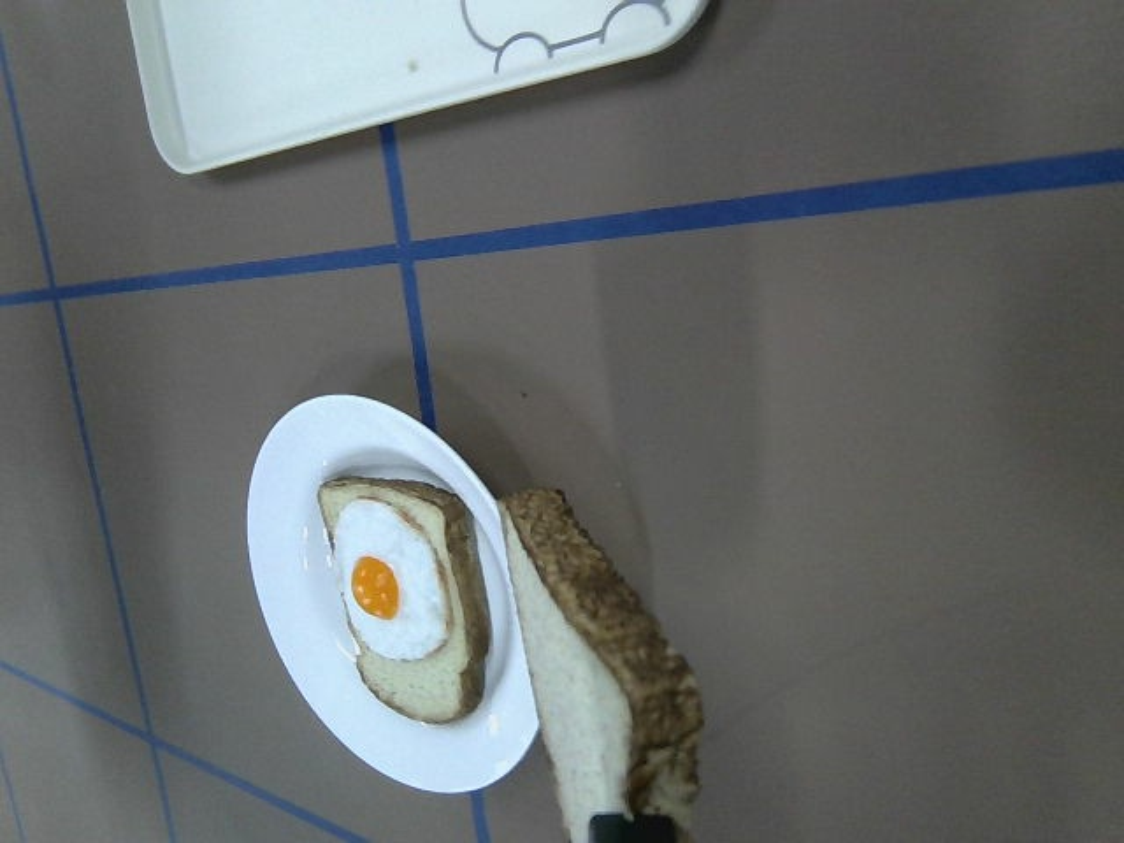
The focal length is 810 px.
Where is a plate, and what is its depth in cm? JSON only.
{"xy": [329, 438], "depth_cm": 44.7}
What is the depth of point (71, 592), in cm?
74.1
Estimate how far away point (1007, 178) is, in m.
0.262
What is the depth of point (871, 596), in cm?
31.6
